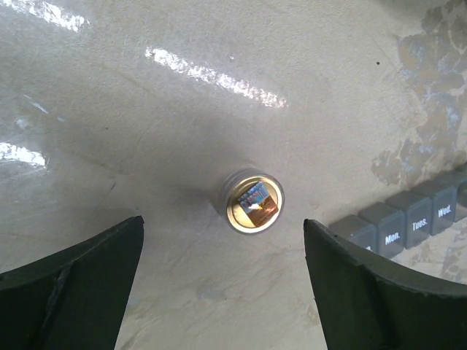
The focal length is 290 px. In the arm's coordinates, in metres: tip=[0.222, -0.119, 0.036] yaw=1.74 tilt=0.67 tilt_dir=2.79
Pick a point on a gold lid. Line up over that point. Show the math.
Gold lid: at (237, 216)
Spot straight below the gripper: (207, 206)
Offset right in the image ≈ 0.014 m
Offset up in the image ≈ -0.003 m
Image right, in the arm's axes = (cos(yaw), sin(yaw)) = (cos(1.74), sin(1.74)) = (-0.168, 0.986)
Image up, in the arm's axes = (-sin(yaw), cos(yaw)) = (-0.986, -0.168)
Move = offset right × image right + offset up × image up = 0.014 × (-0.168, 0.986) + (-0.003) × (-0.986, -0.168) = (0.001, 0.014) m
Target = tip + move = (0.222, -0.119) + (0.001, 0.014) = (0.223, -0.105) m
Distance to move = √(0.001² + 0.014²) = 0.014 m
Lined up to begin with (within 0.02 m)? 0.014 < 0.02, so yes
